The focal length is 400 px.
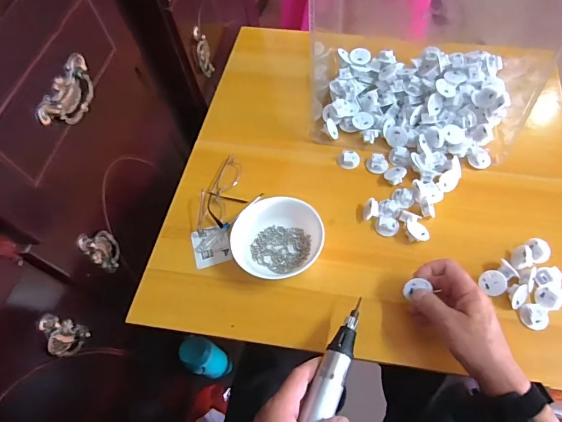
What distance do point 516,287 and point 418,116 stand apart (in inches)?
11.02

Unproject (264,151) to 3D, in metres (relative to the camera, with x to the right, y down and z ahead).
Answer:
(-0.024, -0.094, 0.636)

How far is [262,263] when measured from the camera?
1.745 feet

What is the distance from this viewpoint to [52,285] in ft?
1.565

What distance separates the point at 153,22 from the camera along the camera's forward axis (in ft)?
1.890

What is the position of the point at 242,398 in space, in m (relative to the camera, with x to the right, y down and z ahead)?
(-0.054, 0.269, 0.578)

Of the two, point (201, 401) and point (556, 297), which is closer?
point (556, 297)

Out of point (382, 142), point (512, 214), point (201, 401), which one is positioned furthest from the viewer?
point (201, 401)

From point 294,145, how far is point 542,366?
1.507 feet

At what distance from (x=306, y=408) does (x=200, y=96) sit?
20.39 inches

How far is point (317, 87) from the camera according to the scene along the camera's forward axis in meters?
0.635

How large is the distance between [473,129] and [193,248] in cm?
45.3

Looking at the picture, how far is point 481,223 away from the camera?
1.764 feet

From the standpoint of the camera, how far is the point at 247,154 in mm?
635

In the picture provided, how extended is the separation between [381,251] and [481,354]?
0.615 feet

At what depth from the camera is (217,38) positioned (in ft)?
2.463

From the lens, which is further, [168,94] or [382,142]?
[168,94]

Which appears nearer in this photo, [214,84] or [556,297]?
[556,297]

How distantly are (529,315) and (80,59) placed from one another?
588 millimetres

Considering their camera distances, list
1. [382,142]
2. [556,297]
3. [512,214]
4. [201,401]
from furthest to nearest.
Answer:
[201,401] → [382,142] → [512,214] → [556,297]

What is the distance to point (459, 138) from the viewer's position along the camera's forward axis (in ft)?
1.895

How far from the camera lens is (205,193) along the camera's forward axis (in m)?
0.575

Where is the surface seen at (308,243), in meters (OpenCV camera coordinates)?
(0.038, 0.044, 0.532)
